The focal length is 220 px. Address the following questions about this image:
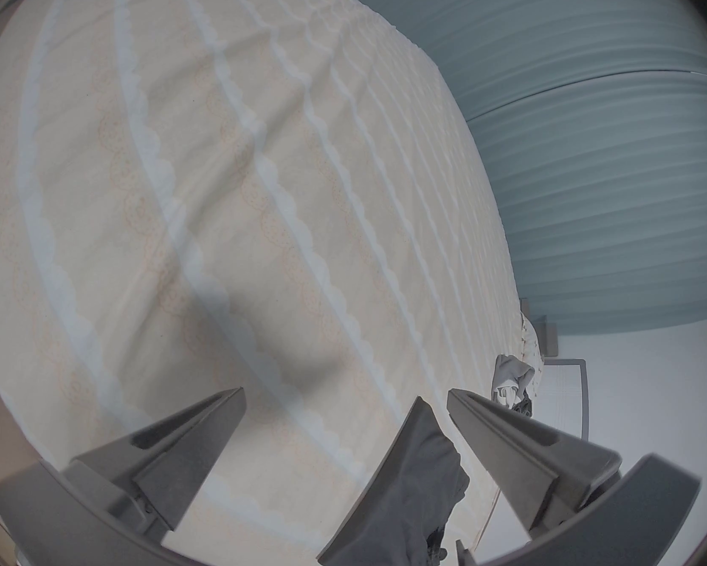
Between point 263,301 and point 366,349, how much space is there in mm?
106

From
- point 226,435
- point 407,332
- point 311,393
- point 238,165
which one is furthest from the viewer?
point 407,332

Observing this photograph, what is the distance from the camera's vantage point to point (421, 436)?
228 millimetres

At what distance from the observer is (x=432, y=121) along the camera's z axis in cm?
44.6

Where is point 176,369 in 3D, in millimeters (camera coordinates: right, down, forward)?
(-93, 46, 92)

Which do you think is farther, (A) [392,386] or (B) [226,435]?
(A) [392,386]

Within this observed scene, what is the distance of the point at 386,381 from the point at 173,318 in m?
0.19

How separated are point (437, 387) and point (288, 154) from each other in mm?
337

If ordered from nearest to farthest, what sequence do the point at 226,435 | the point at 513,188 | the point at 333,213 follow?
the point at 226,435 → the point at 333,213 → the point at 513,188

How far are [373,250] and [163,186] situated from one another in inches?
7.14

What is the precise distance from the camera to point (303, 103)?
174 mm

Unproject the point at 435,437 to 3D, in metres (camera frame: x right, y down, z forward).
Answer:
(0.114, 0.208, 0.252)

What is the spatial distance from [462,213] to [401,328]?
36.8cm

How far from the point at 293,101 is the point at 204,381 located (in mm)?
233

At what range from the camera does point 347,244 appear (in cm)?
19.6

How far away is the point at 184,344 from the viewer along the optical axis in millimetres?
97

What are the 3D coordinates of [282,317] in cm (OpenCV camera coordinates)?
(-4.8, 2.3, 14.4)

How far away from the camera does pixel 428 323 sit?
0.28 meters

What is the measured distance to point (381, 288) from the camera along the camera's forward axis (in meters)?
0.22

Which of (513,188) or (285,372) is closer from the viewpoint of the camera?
(285,372)

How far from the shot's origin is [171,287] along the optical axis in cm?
9.6

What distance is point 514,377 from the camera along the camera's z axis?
545 mm

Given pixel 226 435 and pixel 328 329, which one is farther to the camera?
pixel 328 329
